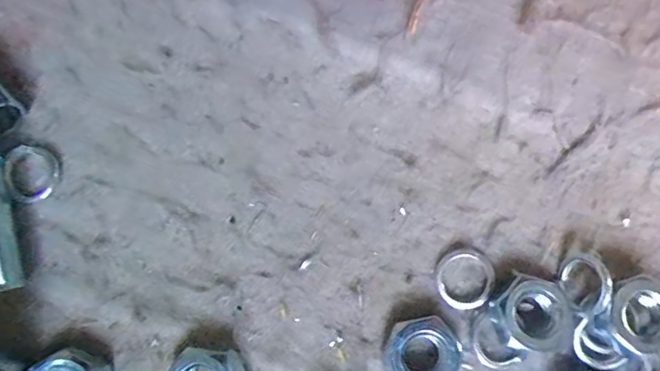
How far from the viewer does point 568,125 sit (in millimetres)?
115

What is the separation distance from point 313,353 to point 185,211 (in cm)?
4.5

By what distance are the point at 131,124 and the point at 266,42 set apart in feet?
0.126

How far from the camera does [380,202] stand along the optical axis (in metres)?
0.120

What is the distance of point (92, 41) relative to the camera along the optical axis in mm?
125

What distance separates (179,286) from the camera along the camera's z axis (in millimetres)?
119

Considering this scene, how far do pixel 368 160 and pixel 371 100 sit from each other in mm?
14

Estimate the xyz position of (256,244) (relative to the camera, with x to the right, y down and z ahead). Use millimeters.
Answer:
(-18, 14, 120)

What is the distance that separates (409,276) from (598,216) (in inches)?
1.86

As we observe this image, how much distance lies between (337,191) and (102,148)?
0.058m

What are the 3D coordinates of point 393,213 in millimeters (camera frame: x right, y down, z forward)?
(15, 7, 119)

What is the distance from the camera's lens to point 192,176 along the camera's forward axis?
122mm

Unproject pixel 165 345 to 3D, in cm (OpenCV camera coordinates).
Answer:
(-3.9, 3.8, 11.8)

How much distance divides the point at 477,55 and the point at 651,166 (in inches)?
1.90

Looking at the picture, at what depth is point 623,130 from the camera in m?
0.113

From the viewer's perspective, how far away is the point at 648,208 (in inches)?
4.48

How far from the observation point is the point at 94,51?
0.125 meters

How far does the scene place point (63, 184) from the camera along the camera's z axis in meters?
0.122
